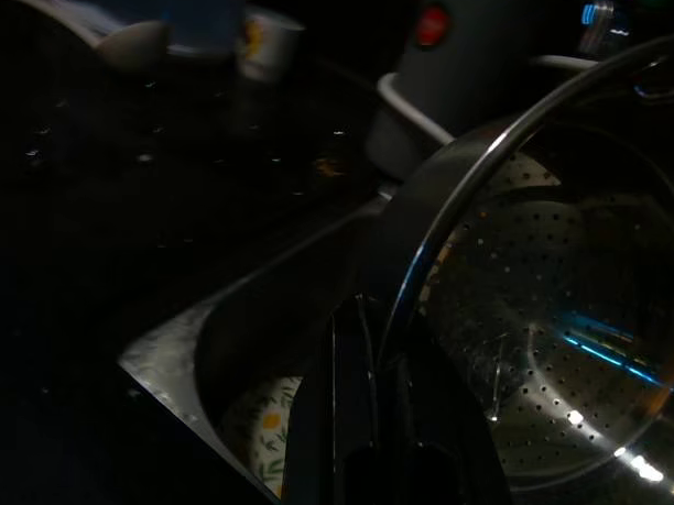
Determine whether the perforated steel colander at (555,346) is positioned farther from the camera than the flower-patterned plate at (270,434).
no

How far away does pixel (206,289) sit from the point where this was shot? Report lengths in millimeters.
297 millimeters

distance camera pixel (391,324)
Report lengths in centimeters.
7.9 centimeters

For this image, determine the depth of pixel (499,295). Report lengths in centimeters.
15.7 centimeters

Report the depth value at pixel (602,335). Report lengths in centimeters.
16.6 centimeters

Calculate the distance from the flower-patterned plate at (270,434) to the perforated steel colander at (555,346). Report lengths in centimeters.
28.8 centimeters

